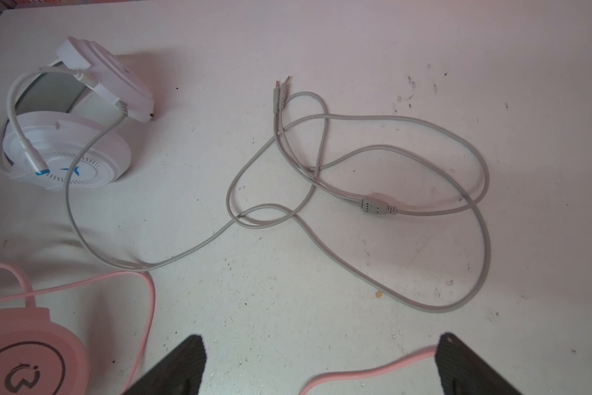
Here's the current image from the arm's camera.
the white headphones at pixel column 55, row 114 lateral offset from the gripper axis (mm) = left: 258
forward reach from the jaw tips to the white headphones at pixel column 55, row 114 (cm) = 19.4
